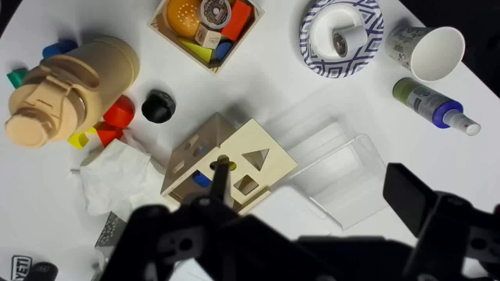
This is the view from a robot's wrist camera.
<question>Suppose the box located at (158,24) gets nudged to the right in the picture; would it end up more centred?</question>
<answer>yes</answer>
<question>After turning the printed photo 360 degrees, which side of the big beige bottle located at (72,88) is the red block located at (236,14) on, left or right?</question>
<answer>right</answer>
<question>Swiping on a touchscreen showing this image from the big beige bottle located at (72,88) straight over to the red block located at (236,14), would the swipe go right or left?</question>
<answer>right</answer>
